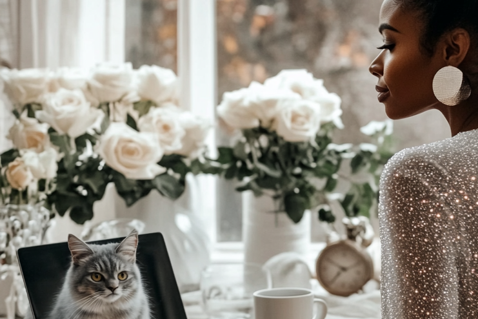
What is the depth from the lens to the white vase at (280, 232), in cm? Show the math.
Opposite edges: (261, 195), (261, 265)
Actual size across the line of sight ≈ 13.1 cm
Size in the image = 265 - 195 = 70 px
Focal length ≈ 1620 px
Distance from the camera = focal length · actual size / size in the image = 1620 · 13.1 / 70 = 303.2 cm
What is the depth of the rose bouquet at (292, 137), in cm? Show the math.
Opposite edges: (295, 69), (295, 223)
Actual size across the line of sight ≈ 28.4 cm
Size in the image = 223 - 69 = 154 px
Distance from the camera = focal length · actual size / size in the image = 1620 · 28.4 / 154 = 298.8 cm
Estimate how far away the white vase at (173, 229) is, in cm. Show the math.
Opposite edges: (151, 190), (187, 291)
Actual size across the line of sight ≈ 19.8 cm
Size in the image = √((187 - 151)² + (291 - 190)²) = 107 px
Distance from the camera = focal length · actual size / size in the image = 1620 · 19.8 / 107 = 299.8 cm
